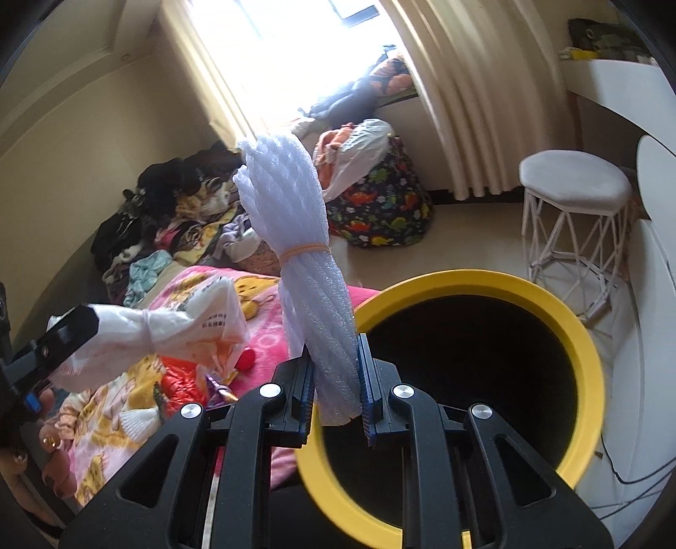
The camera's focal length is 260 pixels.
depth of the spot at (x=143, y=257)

Around 1372 mm.

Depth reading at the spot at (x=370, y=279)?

Around 1203 mm.

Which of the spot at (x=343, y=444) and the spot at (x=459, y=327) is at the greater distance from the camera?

The spot at (x=459, y=327).

